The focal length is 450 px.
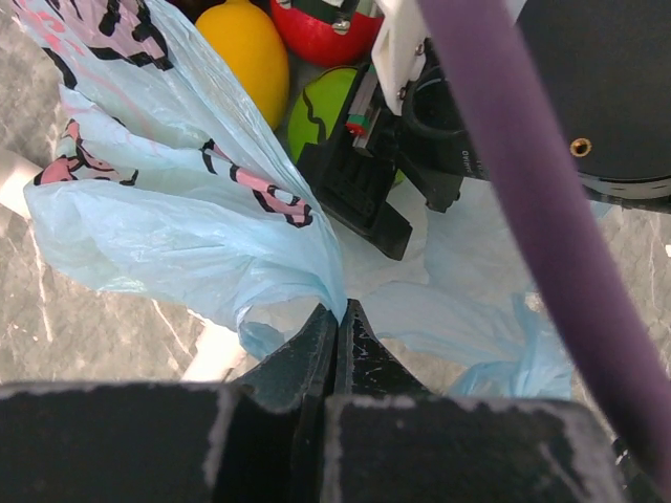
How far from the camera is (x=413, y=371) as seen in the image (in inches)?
13.18

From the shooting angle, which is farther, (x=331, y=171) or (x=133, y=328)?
(x=133, y=328)

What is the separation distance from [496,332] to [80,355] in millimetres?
302

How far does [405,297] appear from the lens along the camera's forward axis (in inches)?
12.89

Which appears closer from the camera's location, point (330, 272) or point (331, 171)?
point (330, 272)

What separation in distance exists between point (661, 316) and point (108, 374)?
41.8cm

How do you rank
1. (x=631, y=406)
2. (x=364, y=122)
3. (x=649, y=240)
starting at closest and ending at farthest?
(x=631, y=406) → (x=364, y=122) → (x=649, y=240)

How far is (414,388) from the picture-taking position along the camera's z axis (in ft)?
0.254

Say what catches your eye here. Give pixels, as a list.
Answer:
- plastic bag [160,220]

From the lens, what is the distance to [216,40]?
0.271 meters

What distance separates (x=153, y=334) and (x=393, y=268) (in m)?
0.180

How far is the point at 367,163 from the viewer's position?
0.638 ft

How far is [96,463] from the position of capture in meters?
0.031

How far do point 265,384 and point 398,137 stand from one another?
125mm

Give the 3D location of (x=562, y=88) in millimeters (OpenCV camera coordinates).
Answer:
(56, -40, 108)

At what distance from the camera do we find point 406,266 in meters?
0.329

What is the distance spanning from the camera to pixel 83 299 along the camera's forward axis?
0.335 m

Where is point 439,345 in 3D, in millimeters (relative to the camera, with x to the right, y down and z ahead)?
(77, 69, 328)
